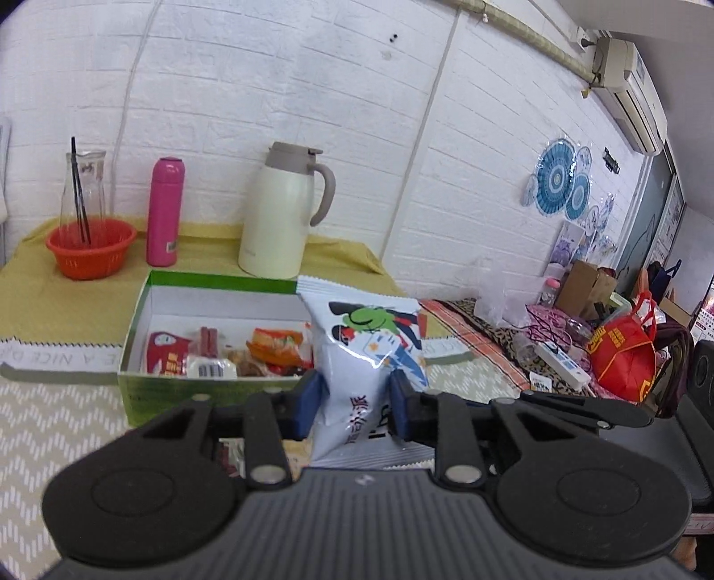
The barcode at (209, 368) lies at roughly 31.1 cm from the camera.
The depth at the red-and-white packet at (166, 353) is 32.1 cm.
The single green box at (134, 357) lies at roughly 27.3 cm from the camera.
Depth-wise, of the point at (388, 355) and the orange packet at (276, 341), the nearer is the point at (388, 355).
The estimated depth of the point at (280, 467) from the camera is 6.1 cm.
Measured from the camera, the point at (120, 100) is 41.2 cm away.
